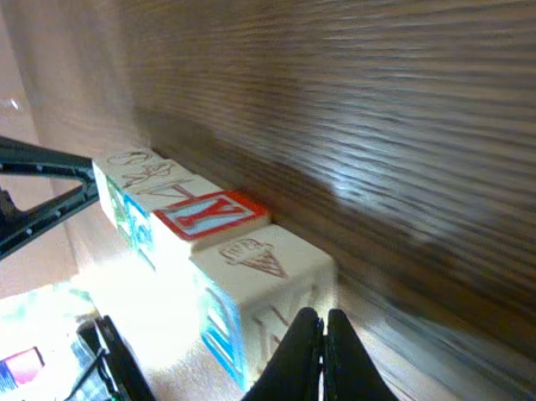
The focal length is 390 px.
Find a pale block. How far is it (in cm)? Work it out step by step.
Position in the image: (266, 275)
Edge pixels: (203, 338), (305, 242)
Span in the image = sqrt((305 - 203)**2 + (338 - 242)**2) = 140 px
Real span ~ 3.8 cm
Distance from the camera = focal length * real span / span in the image = 390 * 3.8 / 140 = 10.6 cm
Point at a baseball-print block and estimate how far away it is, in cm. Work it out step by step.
Position in the image: (216, 217)
Edge pixels: (154, 240), (256, 203)
Span in the image = sqrt((256 - 154)**2 + (240 - 203)**2) = 109 px
Real span ~ 3.4 cm
Distance from the camera = focal length * real span / span in the image = 390 * 3.4 / 109 = 12.2 cm
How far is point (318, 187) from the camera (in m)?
0.104
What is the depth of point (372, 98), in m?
0.082
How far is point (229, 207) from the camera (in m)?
0.130
